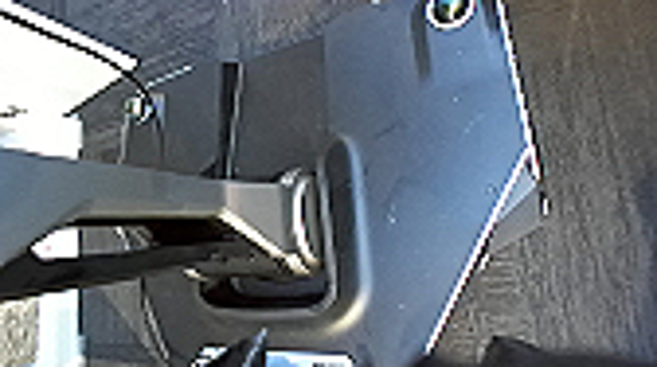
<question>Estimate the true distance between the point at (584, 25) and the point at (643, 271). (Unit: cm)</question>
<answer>Straight line: 41.0 cm.</answer>
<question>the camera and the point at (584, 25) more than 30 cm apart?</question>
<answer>Yes</answer>
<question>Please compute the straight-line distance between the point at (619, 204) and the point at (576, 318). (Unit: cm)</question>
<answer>I'd say 19.6 cm.</answer>
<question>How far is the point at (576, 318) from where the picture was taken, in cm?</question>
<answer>Estimated at 55.4 cm.</answer>
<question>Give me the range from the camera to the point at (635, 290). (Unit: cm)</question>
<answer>Estimated at 52.8 cm.</answer>
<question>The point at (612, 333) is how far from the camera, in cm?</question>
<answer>I'd estimate 53.6 cm.</answer>
